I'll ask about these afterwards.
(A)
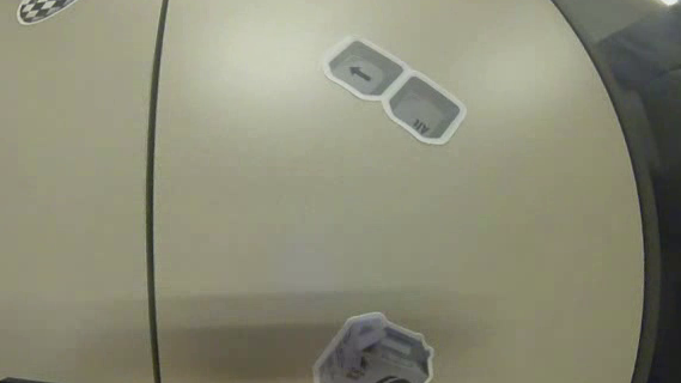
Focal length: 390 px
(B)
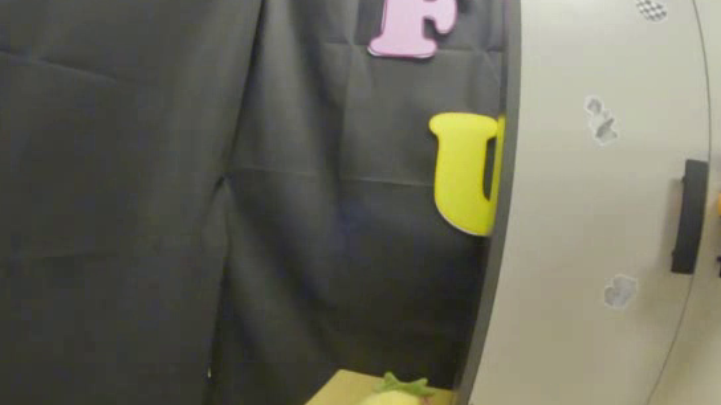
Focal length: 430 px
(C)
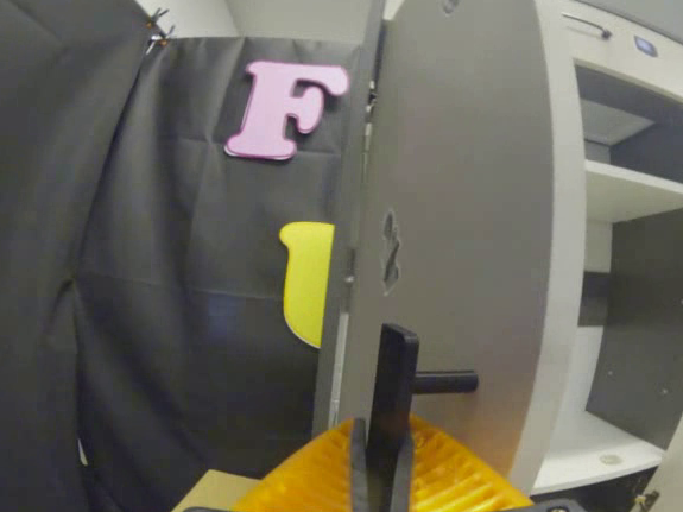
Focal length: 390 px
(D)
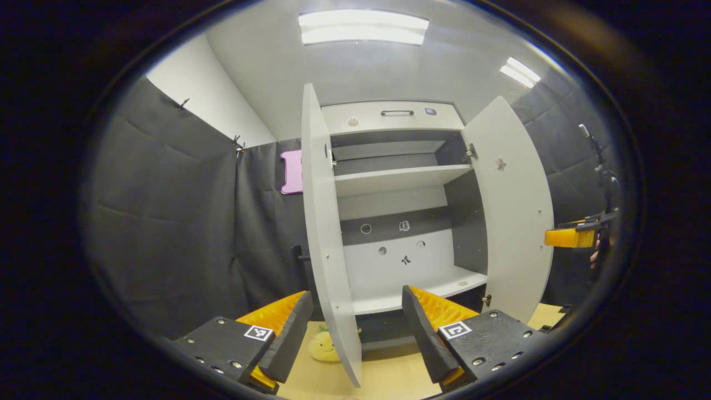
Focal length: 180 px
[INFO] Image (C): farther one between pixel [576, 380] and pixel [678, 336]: Pixel [576, 380].
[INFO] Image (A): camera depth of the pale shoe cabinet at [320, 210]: 15.1cm.
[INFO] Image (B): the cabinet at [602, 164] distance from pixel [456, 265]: 65.4cm.
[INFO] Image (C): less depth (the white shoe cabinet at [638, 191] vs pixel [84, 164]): The white shoe cabinet at [638, 191].
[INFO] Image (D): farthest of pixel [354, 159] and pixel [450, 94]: Pixel [450, 94].
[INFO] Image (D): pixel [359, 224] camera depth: 23.6cm.
